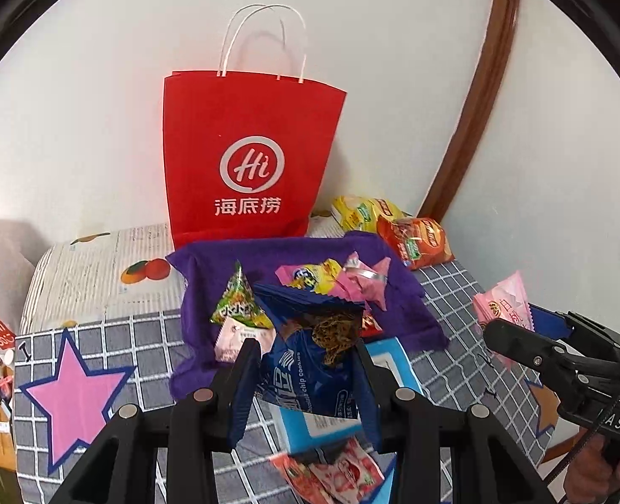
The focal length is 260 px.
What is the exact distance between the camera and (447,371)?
321mm

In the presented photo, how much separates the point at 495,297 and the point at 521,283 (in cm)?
4.1

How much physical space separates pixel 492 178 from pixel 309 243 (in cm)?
55.0

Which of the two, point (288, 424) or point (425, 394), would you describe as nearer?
point (288, 424)

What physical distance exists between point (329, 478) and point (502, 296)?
220 millimetres

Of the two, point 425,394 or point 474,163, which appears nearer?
point 425,394

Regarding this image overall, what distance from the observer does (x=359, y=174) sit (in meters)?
0.570

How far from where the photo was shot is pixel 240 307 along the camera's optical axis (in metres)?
0.292

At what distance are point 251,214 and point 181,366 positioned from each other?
23.3 cm

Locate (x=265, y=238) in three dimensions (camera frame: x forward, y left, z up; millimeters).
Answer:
(397, 68, 22)

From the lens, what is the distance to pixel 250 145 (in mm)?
297

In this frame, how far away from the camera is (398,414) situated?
0.066 m

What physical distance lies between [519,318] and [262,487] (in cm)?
26.9

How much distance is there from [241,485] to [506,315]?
267mm

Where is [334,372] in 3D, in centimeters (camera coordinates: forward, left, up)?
(9.8, -1.0, -4.9)

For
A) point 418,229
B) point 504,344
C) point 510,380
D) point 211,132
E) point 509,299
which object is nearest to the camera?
point 504,344

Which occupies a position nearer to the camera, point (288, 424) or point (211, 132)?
point (288, 424)

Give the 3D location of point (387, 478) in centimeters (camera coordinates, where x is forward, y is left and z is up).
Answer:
(19.4, -8.9, -24.4)

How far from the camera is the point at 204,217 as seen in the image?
13.59 inches

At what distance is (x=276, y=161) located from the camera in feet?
1.072

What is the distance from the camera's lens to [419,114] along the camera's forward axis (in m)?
0.516

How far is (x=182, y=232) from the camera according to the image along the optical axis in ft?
1.136

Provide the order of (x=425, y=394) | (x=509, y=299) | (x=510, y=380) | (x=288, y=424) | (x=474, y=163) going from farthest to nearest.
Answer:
1. (x=474, y=163)
2. (x=510, y=380)
3. (x=425, y=394)
4. (x=288, y=424)
5. (x=509, y=299)
